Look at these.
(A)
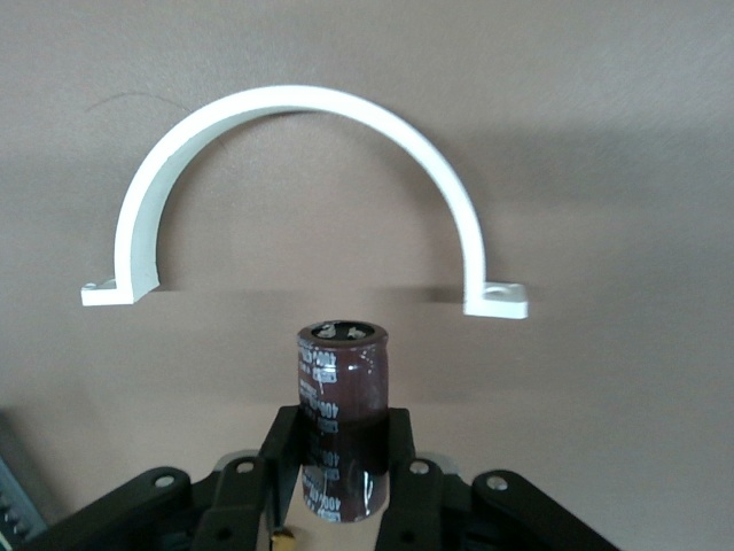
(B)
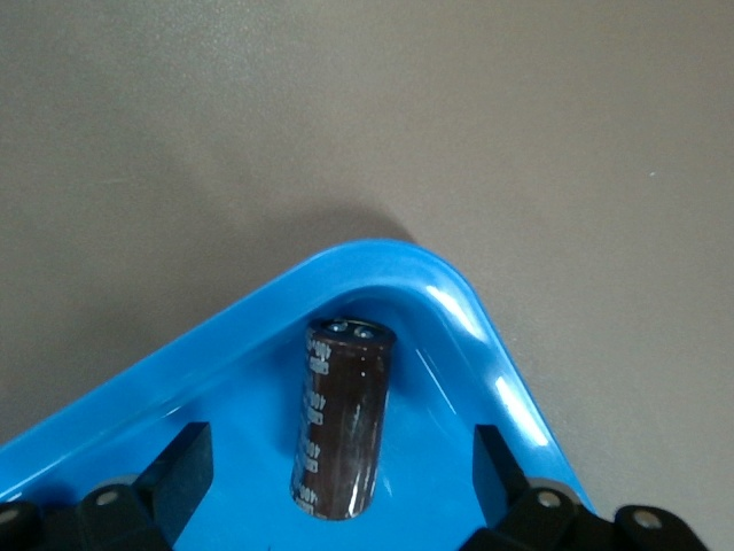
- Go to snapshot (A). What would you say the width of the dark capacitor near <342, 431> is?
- My estimate is 2.5 centimetres.
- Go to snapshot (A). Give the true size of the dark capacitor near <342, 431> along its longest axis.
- Probably 6.5 centimetres.
